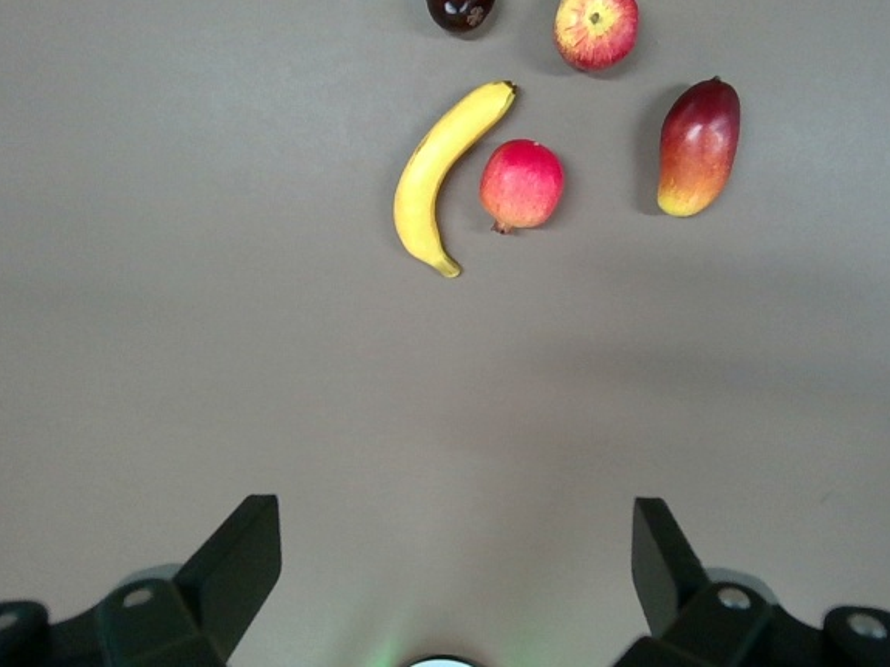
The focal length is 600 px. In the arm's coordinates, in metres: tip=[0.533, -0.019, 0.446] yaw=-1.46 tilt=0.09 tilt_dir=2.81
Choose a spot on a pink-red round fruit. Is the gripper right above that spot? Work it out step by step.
Pink-red round fruit: at (522, 186)
Where the gripper would land: (501, 286)
Error right in the picture: about 0.021 m
Error up in the picture: about 0.098 m
Picture right, in the arm's axes = (cos(yaw), sin(yaw)) = (cos(-1.46), sin(-1.46)) = (0.111, -0.994)
Picture up, in the arm's axes = (-sin(yaw), cos(yaw)) = (0.994, 0.111)
Move = error right * picture right + error up * picture up = 0.021 * (0.111, -0.994) + 0.098 * (0.994, 0.111) = (0.100, -0.010) m
Target = tip + move = (0.533, -0.019) + (0.100, -0.010) = (0.633, -0.029) m
Length of the move = sqrt(0.100^2 + (-0.010)^2) = 0.100 m
Lined up (within 0.02 m)? 0.100 >= 0.02, so no
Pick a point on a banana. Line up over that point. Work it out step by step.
Banana: at (486, 102)
Where the gripper would land: (501, 286)
Error right in the picture: about -0.010 m
Error up in the picture: about 0.174 m
Picture right, in the arm's axes = (cos(yaw), sin(yaw)) = (cos(-1.46), sin(-1.46)) = (0.111, -0.994)
Picture up, in the arm's axes = (-sin(yaw), cos(yaw)) = (0.994, 0.111)
Move = error right * picture right + error up * picture up = -0.010 * (0.111, -0.994) + 0.174 * (0.994, 0.111) = (0.172, 0.029) m
Target = tip + move = (0.533, -0.019) + (0.172, 0.029) = (0.705, 0.010) m
Length of the move = sqrt(0.172^2 + 0.029^2) = 0.174 m
Lined up already (within 0.02 m)? 0.174 >= 0.02, so no
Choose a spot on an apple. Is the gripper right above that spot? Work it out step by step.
Apple: at (598, 17)
Where the gripper would land: (501, 286)
Error right in the picture: about 0.085 m
Error up in the picture: about 0.233 m
Picture right, in the arm's axes = (cos(yaw), sin(yaw)) = (cos(-1.46), sin(-1.46)) = (0.111, -0.994)
Picture up, in the arm's axes = (-sin(yaw), cos(yaw)) = (0.994, 0.111)
Move = error right * picture right + error up * picture up = 0.085 * (0.111, -0.994) + 0.233 * (0.994, 0.111) = (0.241, -0.059) m
Target = tip + move = (0.533, -0.019) + (0.241, -0.059) = (0.774, -0.078) m
Length of the move = sqrt(0.241^2 + (-0.059)^2) = 0.248 m
Lined up (within 0.02 m)? 0.248 >= 0.02, so no
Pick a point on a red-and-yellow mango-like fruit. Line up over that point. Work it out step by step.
Red-and-yellow mango-like fruit: at (700, 132)
Where the gripper would land: (501, 286)
Error right in the picture: about 0.175 m
Error up in the picture: about 0.142 m
Picture right, in the arm's axes = (cos(yaw), sin(yaw)) = (cos(-1.46), sin(-1.46)) = (0.111, -0.994)
Picture up, in the arm's axes = (-sin(yaw), cos(yaw)) = (0.994, 0.111)
Move = error right * picture right + error up * picture up = 0.175 * (0.111, -0.994) + 0.142 * (0.994, 0.111) = (0.161, -0.158) m
Target = tip + move = (0.533, -0.019) + (0.161, -0.158) = (0.694, -0.177) m
Length of the move = sqrt(0.161^2 + (-0.158)^2) = 0.226 m
Lined up already (within 0.02 m)? 0.226 >= 0.02, so no
